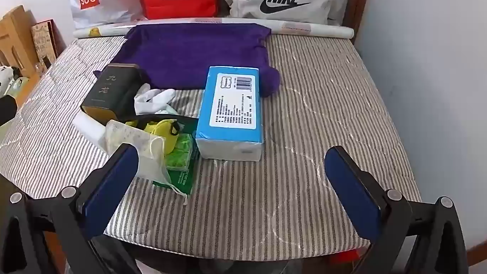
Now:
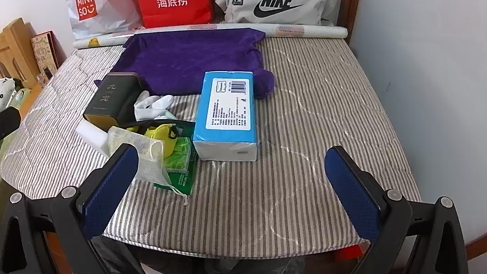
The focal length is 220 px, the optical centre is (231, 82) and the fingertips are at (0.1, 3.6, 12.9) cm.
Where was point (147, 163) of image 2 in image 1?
[147, 160]
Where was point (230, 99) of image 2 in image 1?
[235, 96]
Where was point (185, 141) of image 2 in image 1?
[186, 138]
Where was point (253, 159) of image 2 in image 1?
[257, 159]
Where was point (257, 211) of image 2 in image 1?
[259, 213]
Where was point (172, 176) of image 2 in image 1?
[172, 174]
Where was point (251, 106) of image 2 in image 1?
[256, 103]
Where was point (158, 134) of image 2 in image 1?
[159, 130]
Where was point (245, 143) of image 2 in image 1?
[250, 142]
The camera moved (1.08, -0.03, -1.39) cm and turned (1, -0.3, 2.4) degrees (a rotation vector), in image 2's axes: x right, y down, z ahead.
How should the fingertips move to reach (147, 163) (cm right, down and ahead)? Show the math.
Match in image 1: (147, 160)
Lens distortion: too large to triangulate
Depth by eye: about 26.5 cm
Right of the camera: about -11.3 cm
Down from the camera: about 10.8 cm
Offset = (right, down, depth) - fingertips = (-11.3, 10.8, 26.5) - (0.1, 3.6, 12.9) = (-11.4, 7.2, 13.6) cm
Between the fingers? no
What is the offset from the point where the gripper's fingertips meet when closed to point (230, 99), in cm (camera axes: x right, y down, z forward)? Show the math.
Match in image 1: (235, 96)
Lens distortion: small
Without the rotation = (235, 96) rotated by (-1, 0.3, -2.4) degrees = (237, 100)
Shift in x = 237 - 230 = 7 px, too small to triangulate
Depth by eye: about 35.1 cm
Right of the camera = (x - centre x) * depth / focal length = (230 - 231) * 35.1 / 220 = -0.2 cm
Down from the camera = (y - centre y) * depth / focal length = (99 - 82) * 35.1 / 220 = 2.7 cm
Offset = (right, down, depth) - fingertips = (-0.2, 2.7, 35.1) - (0.1, 3.6, 12.9) = (-0.3, -0.9, 22.2) cm
Between the fingers? no
